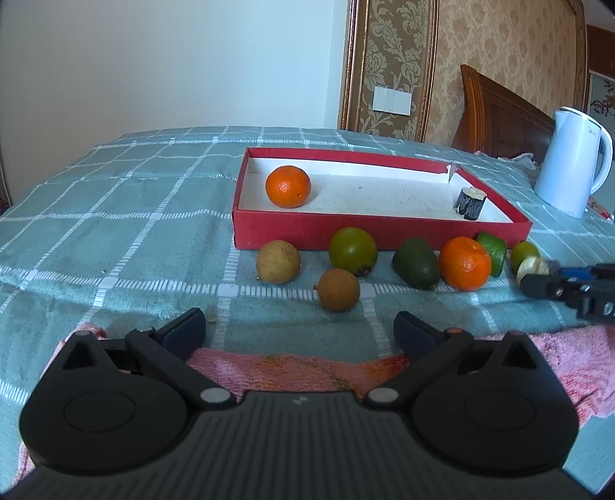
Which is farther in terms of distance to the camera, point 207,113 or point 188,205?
point 207,113

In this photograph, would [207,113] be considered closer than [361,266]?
No

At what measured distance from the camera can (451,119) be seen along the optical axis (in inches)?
42.87

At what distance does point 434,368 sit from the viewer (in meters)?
0.07

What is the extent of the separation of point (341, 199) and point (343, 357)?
201 mm

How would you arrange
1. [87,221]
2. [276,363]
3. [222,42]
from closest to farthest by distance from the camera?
[276,363]
[87,221]
[222,42]

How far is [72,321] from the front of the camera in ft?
0.44

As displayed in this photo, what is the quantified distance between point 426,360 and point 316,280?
0.12 m

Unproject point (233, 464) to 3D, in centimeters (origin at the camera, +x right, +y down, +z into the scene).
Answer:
(-1.2, 4.0, 3.9)

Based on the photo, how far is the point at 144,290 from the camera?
0.17m

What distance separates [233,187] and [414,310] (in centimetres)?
24.0

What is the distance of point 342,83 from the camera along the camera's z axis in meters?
0.81

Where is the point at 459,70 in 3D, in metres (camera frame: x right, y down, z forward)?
(0.729, -0.785, 0.972)

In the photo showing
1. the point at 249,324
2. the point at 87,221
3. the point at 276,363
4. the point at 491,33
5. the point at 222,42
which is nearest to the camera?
the point at 276,363

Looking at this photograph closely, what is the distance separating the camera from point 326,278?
0.17m

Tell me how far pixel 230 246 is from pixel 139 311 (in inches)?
3.58

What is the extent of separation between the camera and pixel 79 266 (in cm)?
17.9

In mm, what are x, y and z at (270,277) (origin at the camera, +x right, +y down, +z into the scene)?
(-18, 21, 180)

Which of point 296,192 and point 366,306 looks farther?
point 296,192

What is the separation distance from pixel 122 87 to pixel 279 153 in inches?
27.50

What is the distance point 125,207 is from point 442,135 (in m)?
1.28

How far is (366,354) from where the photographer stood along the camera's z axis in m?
0.14

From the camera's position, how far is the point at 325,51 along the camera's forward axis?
81.5 cm
